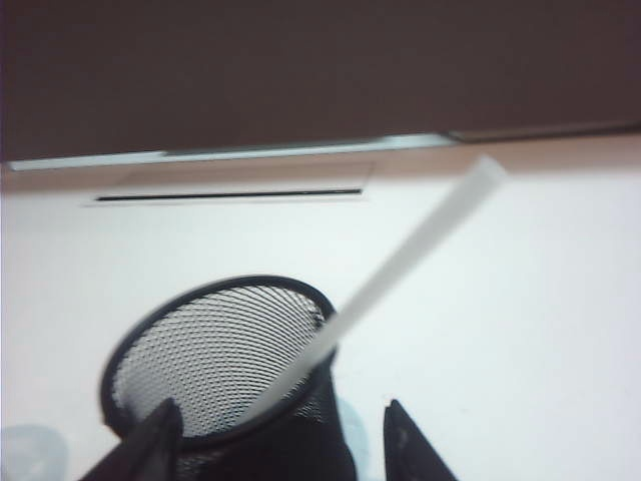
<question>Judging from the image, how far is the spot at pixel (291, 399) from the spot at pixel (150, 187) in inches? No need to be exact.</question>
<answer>22</answer>
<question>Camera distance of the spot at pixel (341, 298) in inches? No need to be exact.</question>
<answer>14</answer>
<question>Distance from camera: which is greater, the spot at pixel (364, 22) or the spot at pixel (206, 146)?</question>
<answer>spot at pixel (206, 146)</answer>
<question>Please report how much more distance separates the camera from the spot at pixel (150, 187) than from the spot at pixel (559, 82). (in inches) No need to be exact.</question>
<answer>4</answer>
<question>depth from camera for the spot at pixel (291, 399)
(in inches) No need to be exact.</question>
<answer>6</answer>
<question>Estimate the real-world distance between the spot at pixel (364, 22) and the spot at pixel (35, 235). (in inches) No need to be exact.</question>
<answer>18</answer>
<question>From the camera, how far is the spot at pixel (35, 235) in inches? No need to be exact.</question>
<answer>22</answer>
